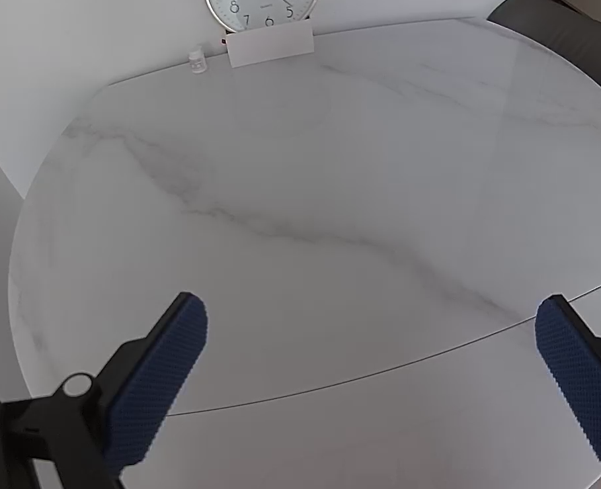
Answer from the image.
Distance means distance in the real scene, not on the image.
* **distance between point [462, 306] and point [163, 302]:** 389 mm
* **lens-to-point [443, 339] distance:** 452 mm
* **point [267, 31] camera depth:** 781 mm
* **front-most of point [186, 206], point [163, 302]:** point [163, 302]
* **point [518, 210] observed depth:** 536 mm
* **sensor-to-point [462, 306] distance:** 471 mm
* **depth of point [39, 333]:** 521 mm
